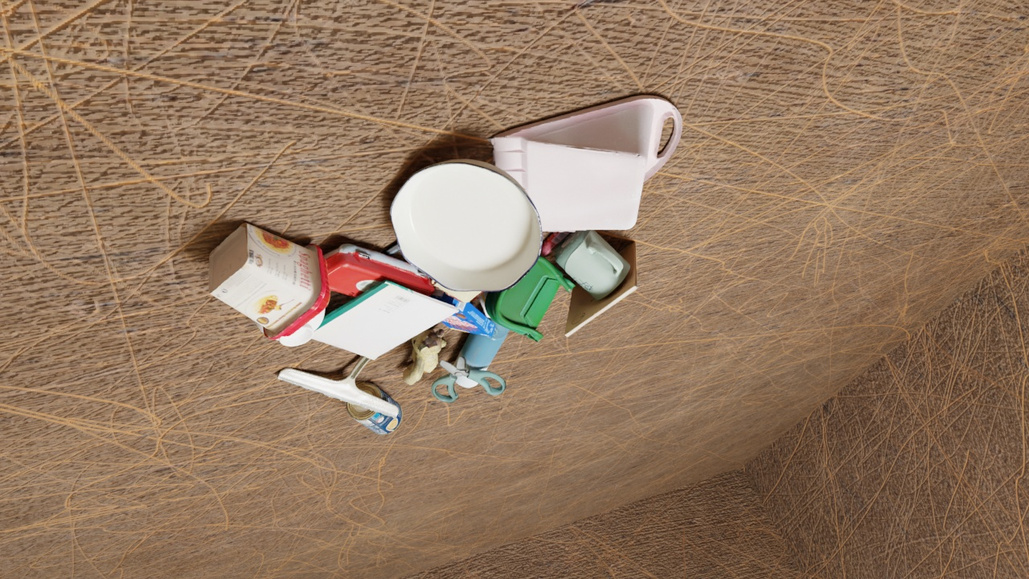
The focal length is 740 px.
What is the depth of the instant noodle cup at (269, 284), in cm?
96.2
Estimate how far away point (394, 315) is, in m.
1.152
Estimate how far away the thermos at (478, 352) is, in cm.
139.2
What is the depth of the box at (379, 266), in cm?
109.7
